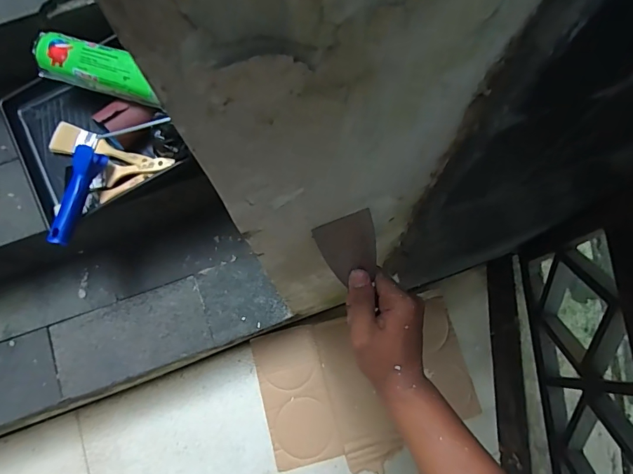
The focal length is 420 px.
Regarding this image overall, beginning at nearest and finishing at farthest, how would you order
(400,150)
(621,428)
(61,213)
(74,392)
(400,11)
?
(400,11) < (400,150) < (61,213) < (621,428) < (74,392)

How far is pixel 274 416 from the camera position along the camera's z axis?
95.1cm

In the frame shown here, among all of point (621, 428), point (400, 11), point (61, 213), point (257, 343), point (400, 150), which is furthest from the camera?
point (257, 343)

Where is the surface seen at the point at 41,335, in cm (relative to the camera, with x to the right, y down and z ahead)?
(-54.6, 19.5, 82.3)

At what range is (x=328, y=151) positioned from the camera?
219mm

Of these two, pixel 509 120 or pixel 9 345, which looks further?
pixel 9 345

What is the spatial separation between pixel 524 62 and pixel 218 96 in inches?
5.43

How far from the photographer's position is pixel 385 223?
1.345 ft

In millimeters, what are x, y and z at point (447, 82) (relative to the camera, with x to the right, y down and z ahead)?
(62, -74, 198)

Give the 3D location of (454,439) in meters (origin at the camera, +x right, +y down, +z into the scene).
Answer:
(0.117, 0.172, 0.352)

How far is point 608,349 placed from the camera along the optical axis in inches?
28.57

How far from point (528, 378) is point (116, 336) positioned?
0.922 meters

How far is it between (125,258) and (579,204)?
876 mm

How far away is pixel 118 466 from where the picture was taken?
3.030 ft

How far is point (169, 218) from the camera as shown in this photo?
34.16 inches

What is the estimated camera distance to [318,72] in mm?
154

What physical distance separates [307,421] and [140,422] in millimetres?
381

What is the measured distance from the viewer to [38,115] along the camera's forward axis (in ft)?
2.423

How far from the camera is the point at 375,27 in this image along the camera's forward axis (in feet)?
0.471

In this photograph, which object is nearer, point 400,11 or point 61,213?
point 400,11

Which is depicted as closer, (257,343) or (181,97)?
(181,97)

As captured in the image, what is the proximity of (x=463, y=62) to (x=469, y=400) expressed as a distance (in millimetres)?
906

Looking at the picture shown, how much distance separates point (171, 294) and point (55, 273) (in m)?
0.236
